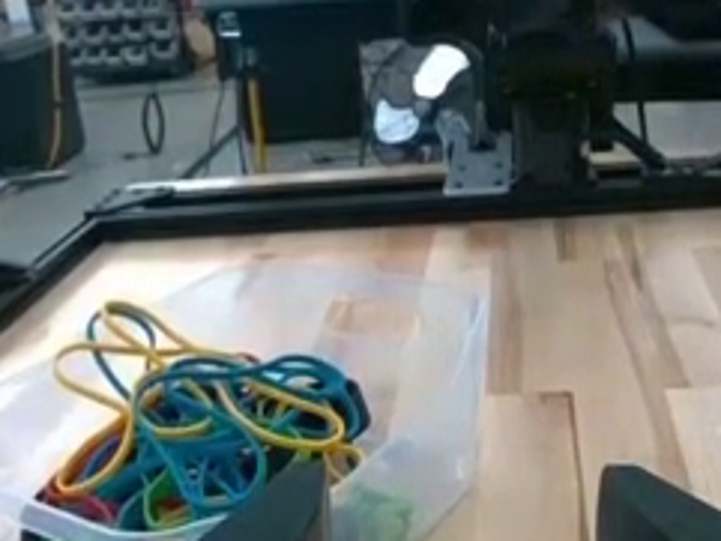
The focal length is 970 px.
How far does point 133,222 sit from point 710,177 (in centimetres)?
32.7

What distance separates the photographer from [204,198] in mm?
588

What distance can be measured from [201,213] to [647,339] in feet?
0.907

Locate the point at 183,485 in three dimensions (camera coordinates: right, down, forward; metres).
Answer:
(-0.053, 0.065, 0.289)

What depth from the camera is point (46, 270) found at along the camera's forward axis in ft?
1.719

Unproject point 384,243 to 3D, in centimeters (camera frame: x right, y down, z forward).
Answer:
(1.3, -1.3, 50.2)

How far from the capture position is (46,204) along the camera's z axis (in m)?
2.959

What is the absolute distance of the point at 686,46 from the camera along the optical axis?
2.316 ft

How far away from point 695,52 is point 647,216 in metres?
0.260

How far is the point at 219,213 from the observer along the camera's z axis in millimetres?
560

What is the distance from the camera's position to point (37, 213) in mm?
2892

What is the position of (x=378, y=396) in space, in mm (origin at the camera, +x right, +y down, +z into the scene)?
(7, 48, 368)

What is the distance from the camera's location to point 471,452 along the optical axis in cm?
33.7

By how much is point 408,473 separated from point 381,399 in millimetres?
55

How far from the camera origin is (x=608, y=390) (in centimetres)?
36.3

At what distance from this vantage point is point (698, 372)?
0.366 metres
